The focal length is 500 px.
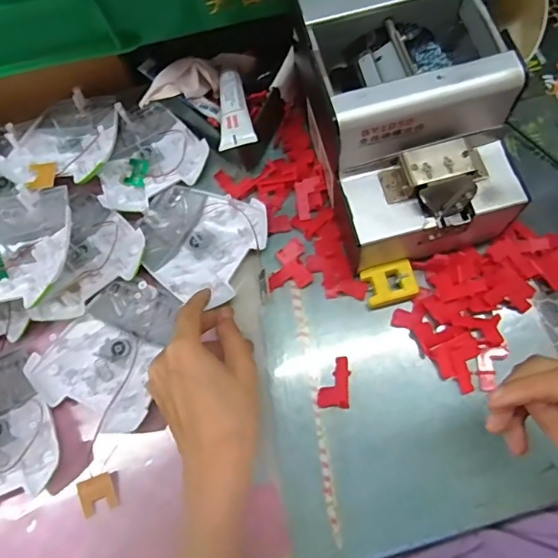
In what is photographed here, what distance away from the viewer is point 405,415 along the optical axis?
0.388 meters

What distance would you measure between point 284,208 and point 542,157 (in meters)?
0.232

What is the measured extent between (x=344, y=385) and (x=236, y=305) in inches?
4.23

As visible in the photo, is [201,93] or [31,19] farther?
[201,93]

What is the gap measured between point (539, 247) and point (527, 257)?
1.2cm

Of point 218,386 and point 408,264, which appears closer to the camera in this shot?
point 218,386

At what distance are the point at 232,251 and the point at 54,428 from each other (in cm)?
18.5

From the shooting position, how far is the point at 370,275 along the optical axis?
39.9cm

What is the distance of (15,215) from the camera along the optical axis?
425 mm

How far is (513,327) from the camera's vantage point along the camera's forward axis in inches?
15.41

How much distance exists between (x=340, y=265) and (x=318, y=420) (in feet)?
0.392

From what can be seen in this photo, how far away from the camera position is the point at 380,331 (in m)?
0.408

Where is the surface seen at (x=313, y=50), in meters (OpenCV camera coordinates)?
(0.023, -0.150, 0.313)

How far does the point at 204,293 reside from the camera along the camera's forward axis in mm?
389

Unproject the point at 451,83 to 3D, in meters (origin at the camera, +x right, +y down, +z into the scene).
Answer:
(0.108, -0.122, 0.296)

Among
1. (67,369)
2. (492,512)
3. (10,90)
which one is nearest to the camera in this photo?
(492,512)

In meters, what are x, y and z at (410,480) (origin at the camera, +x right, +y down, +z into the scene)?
(0.094, 0.140, 0.377)

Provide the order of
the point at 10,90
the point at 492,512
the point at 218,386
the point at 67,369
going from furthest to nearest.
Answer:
1. the point at 10,90
2. the point at 67,369
3. the point at 492,512
4. the point at 218,386

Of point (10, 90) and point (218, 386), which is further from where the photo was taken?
point (10, 90)

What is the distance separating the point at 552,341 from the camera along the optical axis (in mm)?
391

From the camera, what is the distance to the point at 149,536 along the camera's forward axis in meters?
0.387

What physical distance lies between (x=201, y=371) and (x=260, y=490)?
0.114 meters

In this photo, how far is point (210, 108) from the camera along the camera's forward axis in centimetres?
42.9
